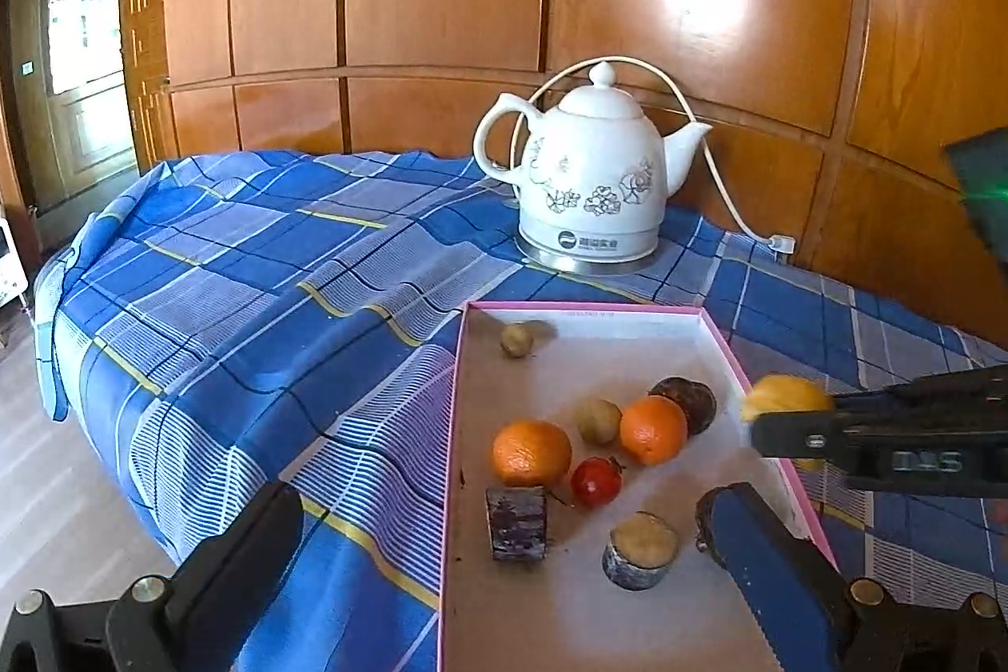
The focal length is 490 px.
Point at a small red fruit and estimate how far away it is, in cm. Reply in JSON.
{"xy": [596, 480], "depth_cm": 24.2}
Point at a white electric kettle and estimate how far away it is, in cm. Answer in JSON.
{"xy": [596, 177], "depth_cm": 41.7}
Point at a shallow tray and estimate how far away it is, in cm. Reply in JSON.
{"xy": [565, 671], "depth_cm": 17.8}
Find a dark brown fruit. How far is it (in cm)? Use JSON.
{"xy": [694, 397], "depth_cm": 28.9}
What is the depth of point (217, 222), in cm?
57.8
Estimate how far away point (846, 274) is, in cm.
51.6
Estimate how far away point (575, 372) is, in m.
0.345
